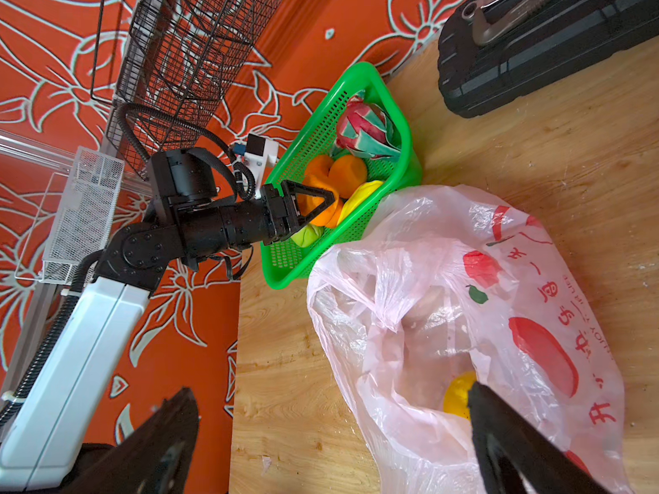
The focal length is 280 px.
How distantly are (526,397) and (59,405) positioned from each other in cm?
40.6

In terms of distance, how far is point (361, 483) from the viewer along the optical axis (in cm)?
42.3

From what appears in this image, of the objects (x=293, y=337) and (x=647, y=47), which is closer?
(x=647, y=47)

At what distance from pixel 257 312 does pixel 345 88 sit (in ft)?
1.80

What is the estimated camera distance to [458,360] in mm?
348

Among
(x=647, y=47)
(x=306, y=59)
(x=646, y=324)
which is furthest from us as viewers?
(x=306, y=59)

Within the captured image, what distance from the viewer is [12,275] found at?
1.961 feet

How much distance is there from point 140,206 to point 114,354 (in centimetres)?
62.7

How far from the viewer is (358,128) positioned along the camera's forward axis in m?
0.46

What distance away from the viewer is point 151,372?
70.0cm

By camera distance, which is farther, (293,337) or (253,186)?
(293,337)

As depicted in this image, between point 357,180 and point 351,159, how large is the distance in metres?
0.04

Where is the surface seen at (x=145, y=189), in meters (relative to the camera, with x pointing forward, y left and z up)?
(0.818, 0.527, 0.157)

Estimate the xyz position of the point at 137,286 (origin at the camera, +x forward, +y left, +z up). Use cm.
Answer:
(31.2, 20.7, -3.9)

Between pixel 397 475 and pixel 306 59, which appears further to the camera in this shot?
pixel 306 59

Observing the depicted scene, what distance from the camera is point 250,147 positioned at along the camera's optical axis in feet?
1.31

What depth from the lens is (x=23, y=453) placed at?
0.862ft

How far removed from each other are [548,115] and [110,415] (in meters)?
0.93

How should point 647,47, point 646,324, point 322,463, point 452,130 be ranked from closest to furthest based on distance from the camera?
point 646,324
point 647,47
point 452,130
point 322,463

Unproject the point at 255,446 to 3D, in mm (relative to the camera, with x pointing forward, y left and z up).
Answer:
(644, 163, -411)

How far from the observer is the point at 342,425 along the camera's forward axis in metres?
0.47

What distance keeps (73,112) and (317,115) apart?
1.725ft

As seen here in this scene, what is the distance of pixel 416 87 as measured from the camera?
0.49 meters
